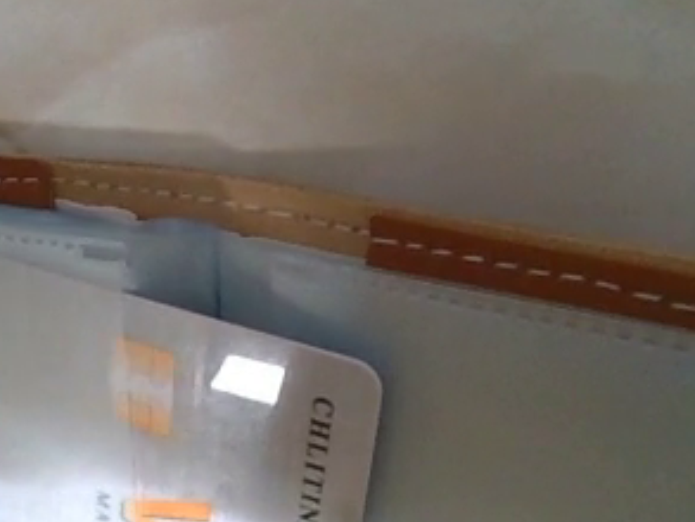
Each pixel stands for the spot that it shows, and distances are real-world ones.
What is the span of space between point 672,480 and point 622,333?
14 millimetres

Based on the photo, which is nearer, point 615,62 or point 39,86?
point 615,62

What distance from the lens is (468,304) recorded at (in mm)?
91

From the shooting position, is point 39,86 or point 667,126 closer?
point 667,126

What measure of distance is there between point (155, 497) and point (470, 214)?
0.049m

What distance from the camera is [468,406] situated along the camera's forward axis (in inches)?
3.69

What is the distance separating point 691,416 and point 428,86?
40 mm

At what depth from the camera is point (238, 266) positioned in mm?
102

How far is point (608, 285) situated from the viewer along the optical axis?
0.086m

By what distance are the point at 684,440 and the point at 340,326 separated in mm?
33

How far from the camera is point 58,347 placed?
0.347 feet

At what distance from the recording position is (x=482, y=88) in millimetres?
96

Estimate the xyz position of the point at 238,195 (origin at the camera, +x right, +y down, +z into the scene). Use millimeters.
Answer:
(-12, -7, 104)

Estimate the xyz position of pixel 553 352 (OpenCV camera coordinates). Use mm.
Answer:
(19, 9, 89)

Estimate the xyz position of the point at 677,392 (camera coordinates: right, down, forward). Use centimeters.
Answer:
(2.8, 1.2, 8.6)

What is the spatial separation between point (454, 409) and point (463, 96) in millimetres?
31

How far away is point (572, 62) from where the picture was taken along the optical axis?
3.65 inches

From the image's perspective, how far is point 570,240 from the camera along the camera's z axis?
0.293ft

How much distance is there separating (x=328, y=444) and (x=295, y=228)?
0.076 ft

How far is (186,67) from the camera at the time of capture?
0.106 metres

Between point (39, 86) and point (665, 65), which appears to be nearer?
point (665, 65)
